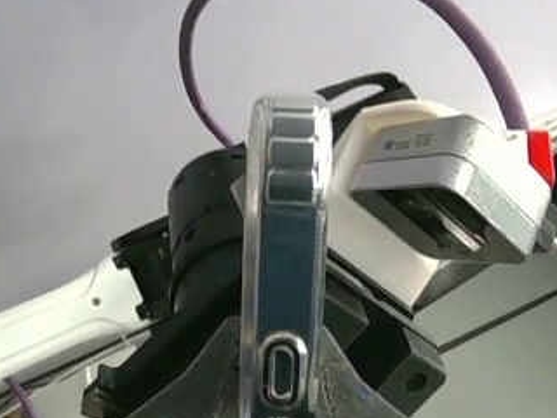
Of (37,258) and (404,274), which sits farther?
(37,258)

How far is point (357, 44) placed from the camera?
773 mm

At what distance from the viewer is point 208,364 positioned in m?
0.110

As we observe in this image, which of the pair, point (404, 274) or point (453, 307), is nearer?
point (404, 274)

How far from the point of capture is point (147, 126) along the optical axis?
749mm

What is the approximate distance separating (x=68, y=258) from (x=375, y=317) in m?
0.666

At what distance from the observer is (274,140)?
3.64 inches

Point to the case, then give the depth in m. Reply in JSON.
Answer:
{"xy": [284, 229], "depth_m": 0.091}

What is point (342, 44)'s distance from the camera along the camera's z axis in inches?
30.18

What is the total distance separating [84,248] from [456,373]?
2.691m

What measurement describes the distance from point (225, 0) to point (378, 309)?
55.0 centimetres

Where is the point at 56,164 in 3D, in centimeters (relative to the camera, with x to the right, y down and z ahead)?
(-23.9, -4.7, 74.0)

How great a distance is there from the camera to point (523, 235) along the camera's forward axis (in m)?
0.186

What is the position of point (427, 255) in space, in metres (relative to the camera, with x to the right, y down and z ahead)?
(0.048, 0.015, 0.220)

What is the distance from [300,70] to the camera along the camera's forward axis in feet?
2.525

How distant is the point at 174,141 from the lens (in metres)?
0.771

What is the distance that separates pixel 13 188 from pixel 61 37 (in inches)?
7.11

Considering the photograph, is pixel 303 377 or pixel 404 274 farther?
pixel 404 274
